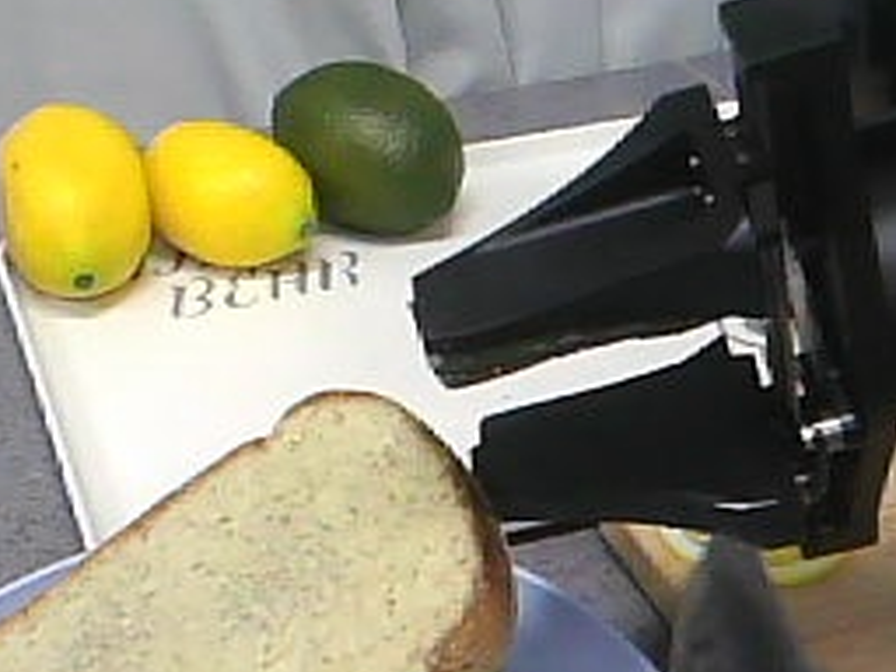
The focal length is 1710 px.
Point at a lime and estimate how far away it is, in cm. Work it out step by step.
Position in the image: (369, 131)
Opposite edges: (328, 63), (419, 224)
Apparent size = √((419 − 328)² + (224 − 63)²) = 185 px
Real size ≈ 7.7 cm
Depth = focal length × real size ÷ apparent size = 1710 × 7.7 ÷ 185 = 71.2 cm
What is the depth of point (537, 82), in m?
0.875
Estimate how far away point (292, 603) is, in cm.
39.6
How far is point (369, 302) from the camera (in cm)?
68.0
